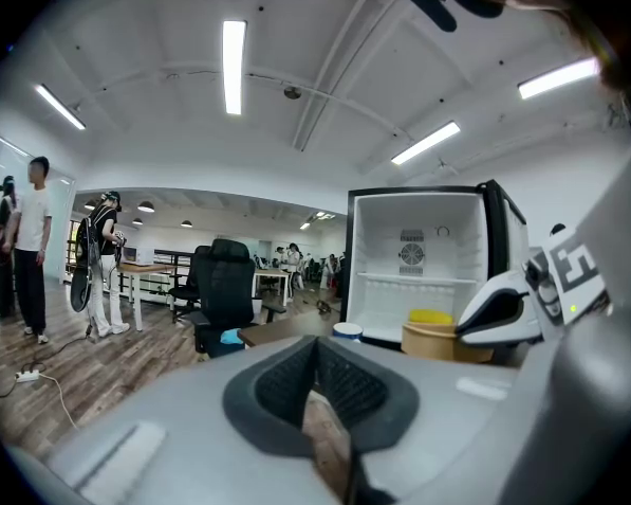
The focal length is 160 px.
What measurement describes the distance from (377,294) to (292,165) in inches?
125.36

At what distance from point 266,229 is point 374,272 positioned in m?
4.559

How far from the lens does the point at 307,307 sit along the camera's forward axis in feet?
11.260

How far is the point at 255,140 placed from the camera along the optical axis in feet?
8.809

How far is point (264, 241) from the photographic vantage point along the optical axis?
15.518 ft

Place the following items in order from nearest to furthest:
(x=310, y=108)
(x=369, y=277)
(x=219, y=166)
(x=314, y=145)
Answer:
(x=369, y=277) → (x=310, y=108) → (x=219, y=166) → (x=314, y=145)

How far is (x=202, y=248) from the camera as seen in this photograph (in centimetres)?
201.5

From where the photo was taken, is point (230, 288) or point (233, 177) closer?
point (230, 288)

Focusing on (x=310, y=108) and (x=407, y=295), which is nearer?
(x=407, y=295)

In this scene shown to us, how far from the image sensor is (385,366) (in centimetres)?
5.7

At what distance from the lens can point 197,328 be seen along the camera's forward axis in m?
0.760

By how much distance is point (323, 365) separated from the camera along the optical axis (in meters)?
0.093

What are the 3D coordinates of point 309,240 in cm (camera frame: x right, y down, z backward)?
(-20.8, -38.6, -525.5)

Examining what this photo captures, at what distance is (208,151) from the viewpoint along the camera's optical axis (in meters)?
2.327

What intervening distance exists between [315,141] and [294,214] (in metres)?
2.561

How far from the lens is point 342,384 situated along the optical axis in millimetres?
71

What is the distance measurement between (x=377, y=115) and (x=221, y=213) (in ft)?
14.292

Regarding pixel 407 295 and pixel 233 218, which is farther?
pixel 233 218

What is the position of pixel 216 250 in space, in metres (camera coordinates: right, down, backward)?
(-0.749, -0.020, -1.089)

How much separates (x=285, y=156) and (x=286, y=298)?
3209 mm

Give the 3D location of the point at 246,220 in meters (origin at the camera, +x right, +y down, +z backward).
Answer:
(-2.049, -0.960, -4.512)

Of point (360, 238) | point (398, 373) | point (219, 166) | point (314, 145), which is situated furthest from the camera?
point (314, 145)

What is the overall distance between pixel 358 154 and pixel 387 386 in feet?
12.695
